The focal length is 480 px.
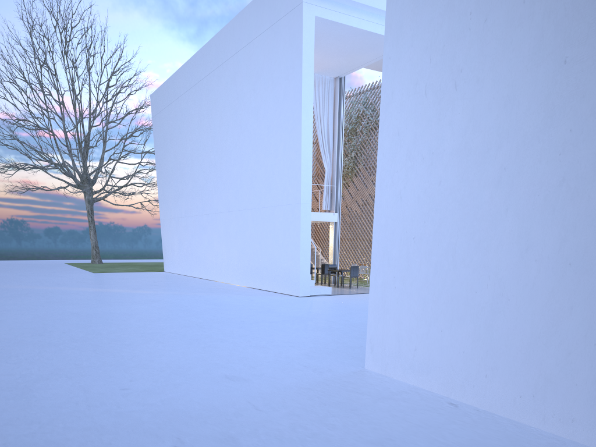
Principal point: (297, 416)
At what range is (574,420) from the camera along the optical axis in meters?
2.13

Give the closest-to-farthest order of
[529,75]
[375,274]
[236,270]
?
[529,75], [375,274], [236,270]

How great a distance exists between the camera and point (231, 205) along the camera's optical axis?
9.29m

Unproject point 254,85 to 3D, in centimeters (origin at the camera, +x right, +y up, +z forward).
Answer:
(-71, 540, 782)

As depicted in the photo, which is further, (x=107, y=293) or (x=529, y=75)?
(x=107, y=293)

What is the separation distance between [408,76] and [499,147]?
30.8 inches

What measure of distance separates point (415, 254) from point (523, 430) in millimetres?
1191

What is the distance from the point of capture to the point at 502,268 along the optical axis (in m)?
2.31

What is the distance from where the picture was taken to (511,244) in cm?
224

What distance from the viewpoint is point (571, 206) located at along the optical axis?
6.52 ft

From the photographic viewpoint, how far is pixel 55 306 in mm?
6341

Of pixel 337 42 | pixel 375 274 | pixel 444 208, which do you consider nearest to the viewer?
pixel 444 208

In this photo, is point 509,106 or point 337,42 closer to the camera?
point 509,106

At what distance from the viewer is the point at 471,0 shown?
2218 mm

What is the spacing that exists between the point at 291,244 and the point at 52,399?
5826 mm

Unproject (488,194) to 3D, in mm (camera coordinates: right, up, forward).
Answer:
(917, 1068, 2305)

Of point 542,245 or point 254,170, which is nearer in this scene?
point 542,245

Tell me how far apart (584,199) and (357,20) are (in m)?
6.86

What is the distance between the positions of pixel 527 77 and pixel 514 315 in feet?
3.30

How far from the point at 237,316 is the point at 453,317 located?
348 cm

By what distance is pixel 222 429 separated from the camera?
2.23 meters

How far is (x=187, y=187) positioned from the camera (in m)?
11.1

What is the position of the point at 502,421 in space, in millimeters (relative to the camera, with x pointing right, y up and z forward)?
(1013, -28, 2371)
